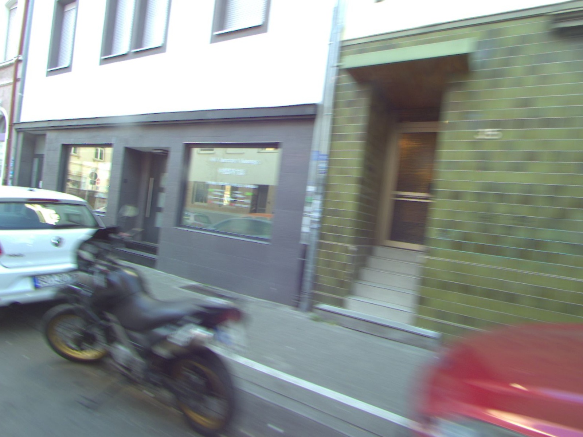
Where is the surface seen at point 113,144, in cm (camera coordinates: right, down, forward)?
(-413, -165, 832)

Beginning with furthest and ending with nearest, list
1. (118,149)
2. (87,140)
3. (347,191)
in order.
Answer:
(87,140), (118,149), (347,191)

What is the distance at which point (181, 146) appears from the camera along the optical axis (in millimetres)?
7256

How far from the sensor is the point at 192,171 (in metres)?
7.48

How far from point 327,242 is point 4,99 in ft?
40.4

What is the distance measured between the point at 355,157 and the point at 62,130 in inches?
326

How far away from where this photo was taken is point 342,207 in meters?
5.44

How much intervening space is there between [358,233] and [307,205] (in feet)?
2.93

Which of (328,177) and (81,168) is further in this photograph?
(81,168)

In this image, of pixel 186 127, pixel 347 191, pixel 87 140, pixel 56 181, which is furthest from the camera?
pixel 56 181

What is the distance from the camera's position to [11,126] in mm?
10849

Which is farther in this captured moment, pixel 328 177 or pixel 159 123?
pixel 159 123

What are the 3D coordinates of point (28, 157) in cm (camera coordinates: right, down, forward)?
(-804, -178, 1084)

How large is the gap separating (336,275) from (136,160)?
5756 mm

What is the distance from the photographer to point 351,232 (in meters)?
5.35

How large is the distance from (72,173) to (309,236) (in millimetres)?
7378

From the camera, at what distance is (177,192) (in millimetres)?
7199

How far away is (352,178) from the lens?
5.38 metres

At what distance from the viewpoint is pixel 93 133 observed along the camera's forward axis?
8768 millimetres

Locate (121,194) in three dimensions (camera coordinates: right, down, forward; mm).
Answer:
(-3909, -532, 8204)

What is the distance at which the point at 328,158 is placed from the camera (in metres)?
5.59

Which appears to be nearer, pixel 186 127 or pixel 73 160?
pixel 186 127

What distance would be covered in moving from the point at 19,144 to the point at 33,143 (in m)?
0.35
